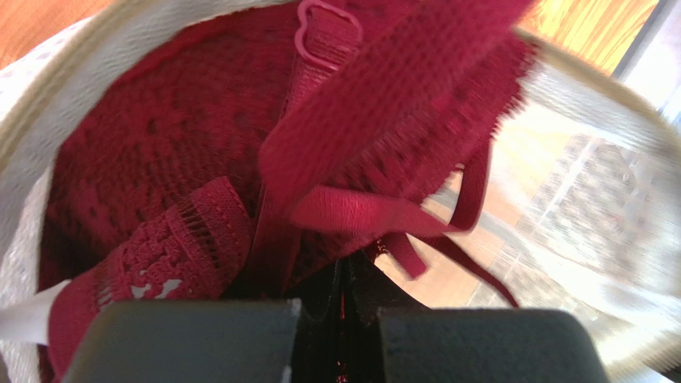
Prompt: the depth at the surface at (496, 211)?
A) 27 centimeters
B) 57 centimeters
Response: A)

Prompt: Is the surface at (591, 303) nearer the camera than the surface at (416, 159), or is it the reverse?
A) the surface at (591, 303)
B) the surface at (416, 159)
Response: B)

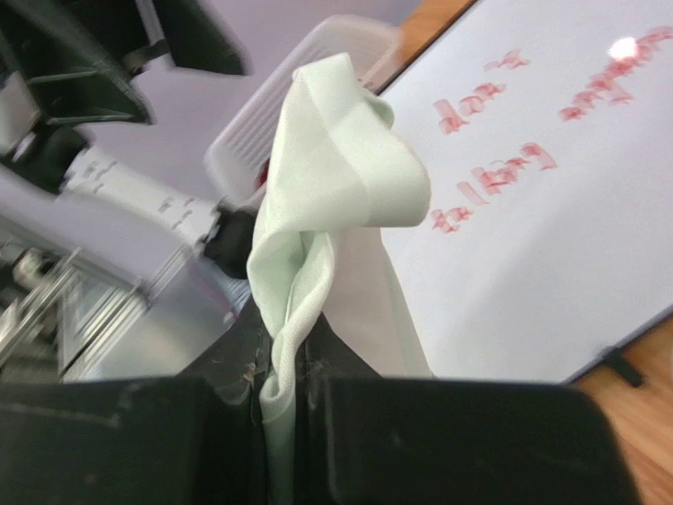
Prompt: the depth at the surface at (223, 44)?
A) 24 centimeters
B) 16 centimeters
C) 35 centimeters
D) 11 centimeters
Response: A)

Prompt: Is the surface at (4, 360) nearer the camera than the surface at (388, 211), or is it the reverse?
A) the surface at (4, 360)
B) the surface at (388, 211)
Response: B)

